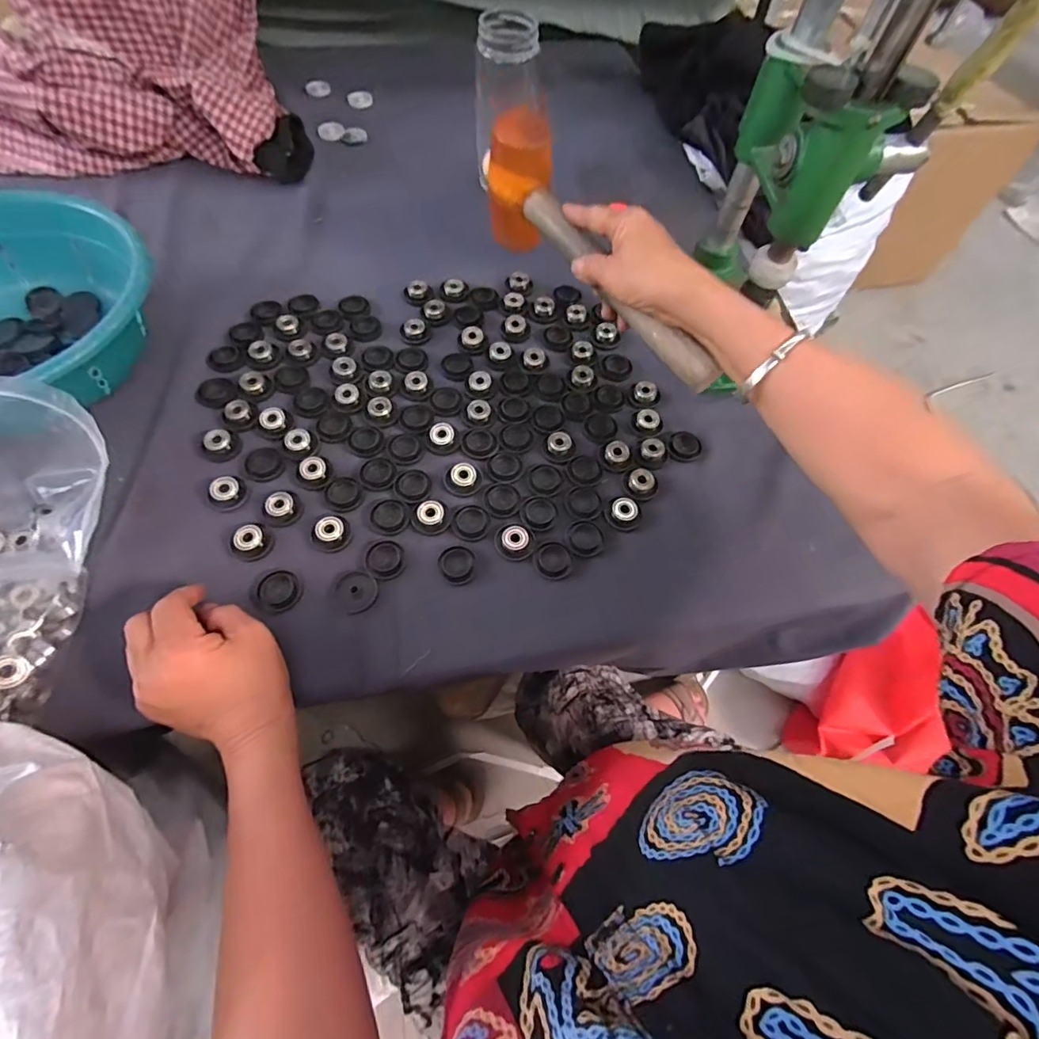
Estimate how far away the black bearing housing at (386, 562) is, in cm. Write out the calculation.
Edges: (384, 541), (384, 579)
True size ≈ 3.1 cm
Apparent size = 579 - 541 = 38 px
Focal length ≈ 510 px
Distance from the camera = focal length * true size / apparent size = 510 * 3.1 / 38 = 41.6 cm
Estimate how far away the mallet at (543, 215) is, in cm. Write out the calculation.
Edges: (503, 111), (696, 392)
True size ≈ 30.0 cm
Apparent size = sqrt((696 - 503)^2 + (392 - 111)^2) = 341 px
Distance from the camera = focal length * true size / apparent size = 510 * 30.0 / 341 = 44.9 cm
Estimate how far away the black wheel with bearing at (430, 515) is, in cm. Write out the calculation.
Edges: (411, 521), (448, 521)
True size ≈ 3.1 cm
Apparent size = 448 - 411 = 37 px
Distance from the camera = focal length * true size / apparent size = 510 * 3.1 / 37 = 42.7 cm
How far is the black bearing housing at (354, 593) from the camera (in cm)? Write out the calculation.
Edges: (335, 592), (378, 592)
True size ≈ 3.4 cm
Apparent size = 378 - 335 = 43 px
Distance from the camera = focal length * true size / apparent size = 510 * 3.4 / 43 = 40.3 cm
